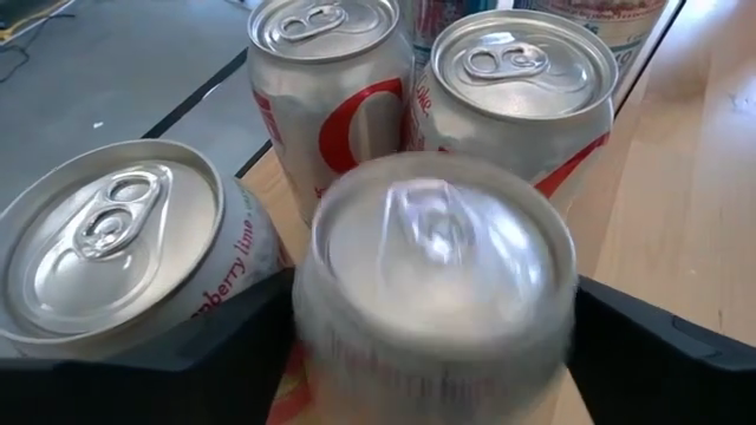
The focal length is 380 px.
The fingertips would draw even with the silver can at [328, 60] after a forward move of 3.7 cm.
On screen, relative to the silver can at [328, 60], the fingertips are lower.
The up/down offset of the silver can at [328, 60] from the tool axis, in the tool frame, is 6.1 cm up.
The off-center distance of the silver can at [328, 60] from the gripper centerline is 2.7 cm left.
